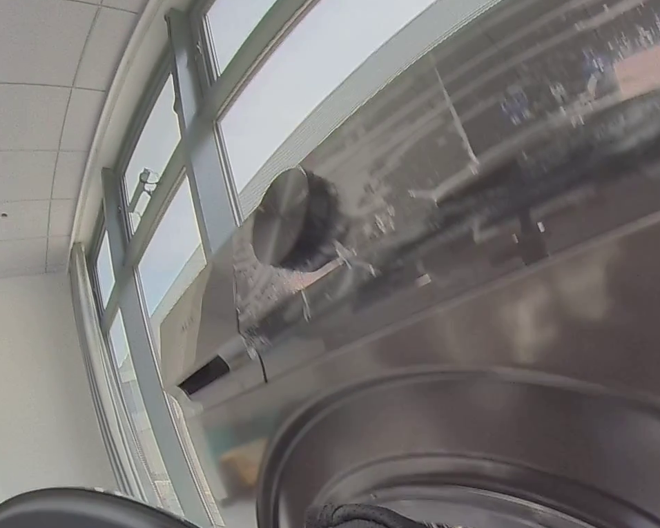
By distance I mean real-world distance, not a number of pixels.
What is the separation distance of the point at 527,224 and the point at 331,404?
149 millimetres

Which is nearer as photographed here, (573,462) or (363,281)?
(573,462)

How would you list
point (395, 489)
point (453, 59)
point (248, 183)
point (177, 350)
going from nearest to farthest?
1. point (453, 59)
2. point (395, 489)
3. point (177, 350)
4. point (248, 183)

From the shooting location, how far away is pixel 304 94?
128.8cm

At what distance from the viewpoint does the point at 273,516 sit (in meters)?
0.268

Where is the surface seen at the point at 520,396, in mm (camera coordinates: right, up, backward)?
(78, -53, -126)

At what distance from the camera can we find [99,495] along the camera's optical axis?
27.4cm

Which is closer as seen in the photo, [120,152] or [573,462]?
[573,462]

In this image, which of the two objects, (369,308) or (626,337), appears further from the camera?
(369,308)

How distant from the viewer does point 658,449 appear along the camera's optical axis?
0.279 feet

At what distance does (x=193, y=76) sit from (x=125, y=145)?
126.2 cm

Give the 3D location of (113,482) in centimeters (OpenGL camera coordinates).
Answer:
(-211.1, -186.9, -273.7)

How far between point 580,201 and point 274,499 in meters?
0.304

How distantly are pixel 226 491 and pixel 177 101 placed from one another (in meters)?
1.832

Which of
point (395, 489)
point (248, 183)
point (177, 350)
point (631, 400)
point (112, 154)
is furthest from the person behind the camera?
point (112, 154)

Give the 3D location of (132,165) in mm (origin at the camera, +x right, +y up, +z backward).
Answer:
(-1475, 777, -2621)

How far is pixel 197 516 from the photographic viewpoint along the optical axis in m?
1.931

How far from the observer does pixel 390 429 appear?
7.05 inches

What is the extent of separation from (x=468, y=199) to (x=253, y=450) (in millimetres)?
251

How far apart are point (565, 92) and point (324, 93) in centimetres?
124.5

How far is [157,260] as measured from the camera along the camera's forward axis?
2263 mm

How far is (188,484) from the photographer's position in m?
2.014

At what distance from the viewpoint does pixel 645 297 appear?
0.304 feet
